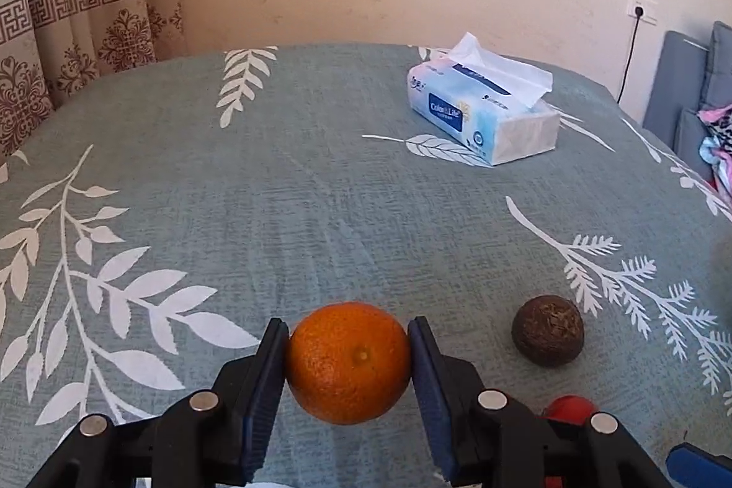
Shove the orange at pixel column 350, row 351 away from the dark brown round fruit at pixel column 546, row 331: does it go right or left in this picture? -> Left.
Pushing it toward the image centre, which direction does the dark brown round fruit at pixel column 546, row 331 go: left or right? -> Left.
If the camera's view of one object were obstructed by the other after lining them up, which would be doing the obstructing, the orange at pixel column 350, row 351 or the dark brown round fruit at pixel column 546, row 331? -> The orange.
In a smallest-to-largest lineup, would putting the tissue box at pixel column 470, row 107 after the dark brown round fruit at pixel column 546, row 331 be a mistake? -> No.
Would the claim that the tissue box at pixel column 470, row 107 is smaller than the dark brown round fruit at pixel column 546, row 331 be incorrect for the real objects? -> Yes.
